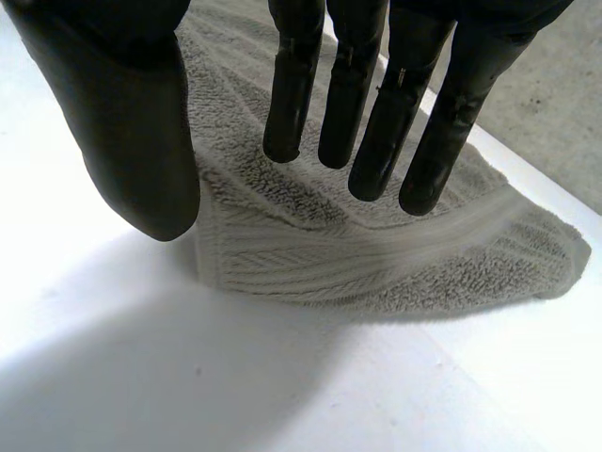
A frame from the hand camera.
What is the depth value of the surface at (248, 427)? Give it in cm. 11.2
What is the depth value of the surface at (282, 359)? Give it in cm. 13.1
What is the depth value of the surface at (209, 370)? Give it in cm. 11.9
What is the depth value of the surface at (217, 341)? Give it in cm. 12.7
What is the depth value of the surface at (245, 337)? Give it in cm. 13.2
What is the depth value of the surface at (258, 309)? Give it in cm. 14.2
